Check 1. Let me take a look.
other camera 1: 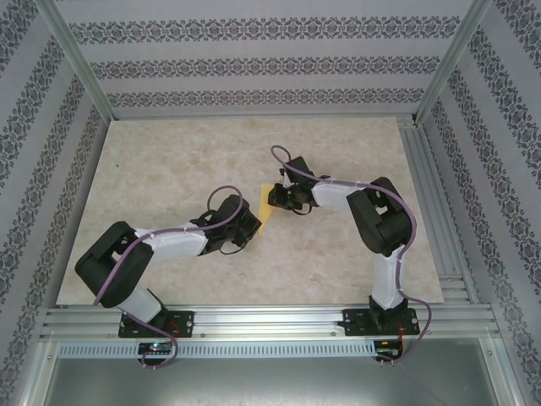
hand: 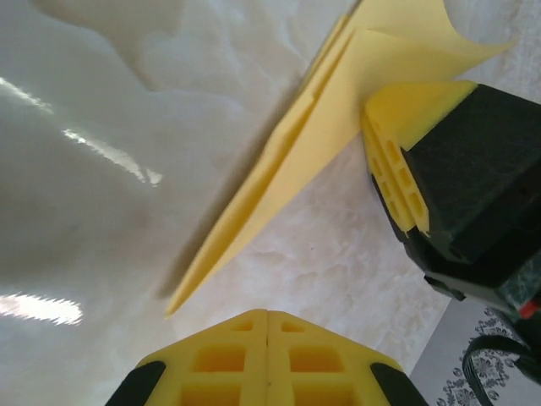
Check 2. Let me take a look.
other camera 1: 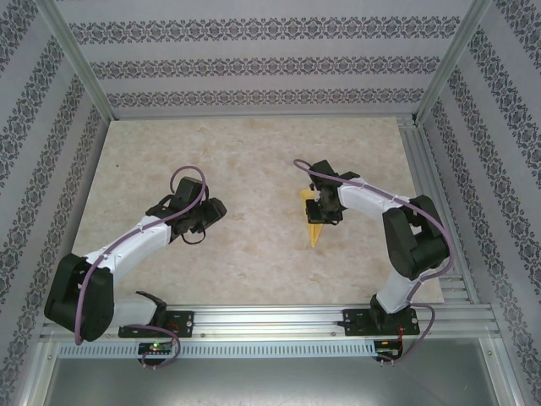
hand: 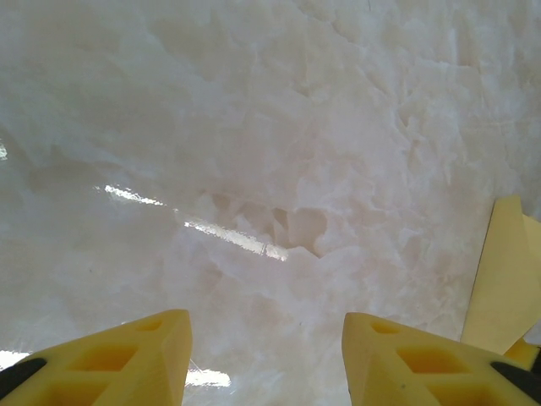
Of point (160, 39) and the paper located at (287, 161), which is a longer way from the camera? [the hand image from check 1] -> The paper located at (287, 161)
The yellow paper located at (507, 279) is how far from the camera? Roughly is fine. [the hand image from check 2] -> Around 0.28 m
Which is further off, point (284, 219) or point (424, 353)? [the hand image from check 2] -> Point (284, 219)
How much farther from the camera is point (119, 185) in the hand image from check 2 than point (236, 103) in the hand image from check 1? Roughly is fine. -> 0.03 m
